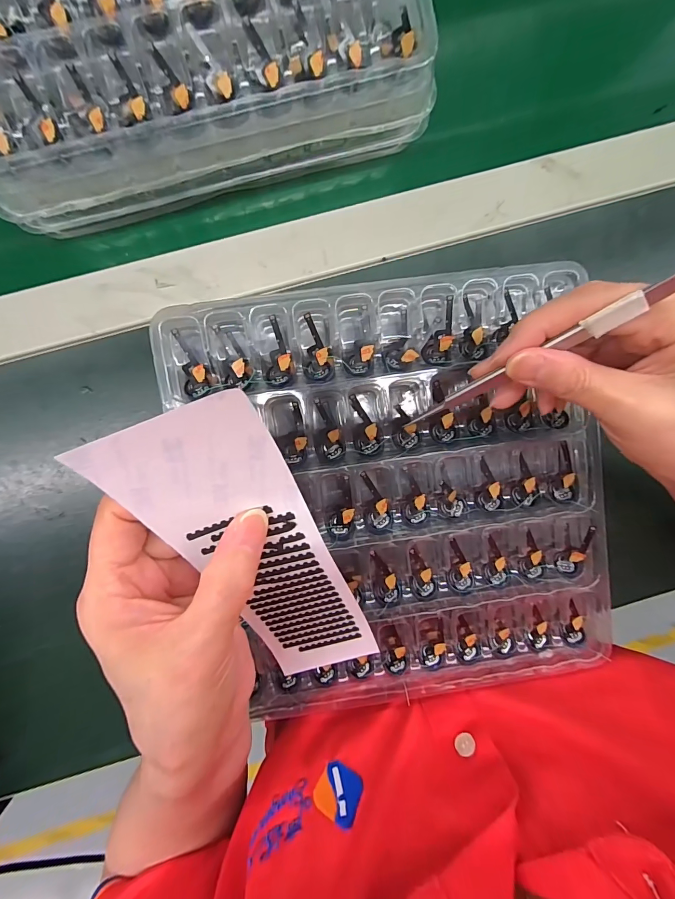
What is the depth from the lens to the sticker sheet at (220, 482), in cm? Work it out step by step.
Edge pixels: (136, 424), (379, 651)
True span across the view ~ 15.6 cm
Span in pixels = sqrt((379 - 136)**2 + (651 - 424)**2) = 333 px
Focal length ~ 380 px
Distance from the camera = focal length * true span / span in pixels = 380 * 15.6 / 333 = 17.8 cm
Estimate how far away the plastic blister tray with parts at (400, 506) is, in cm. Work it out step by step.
Edge pixels: (149, 341), (587, 280)
True span across the view ~ 27.3 cm
Span in pixels = sqrt((587 - 149)**2 + (341 - 280)**2) = 442 px
Distance from the camera = focal length * true span / span in pixels = 380 * 27.3 / 442 = 23.5 cm
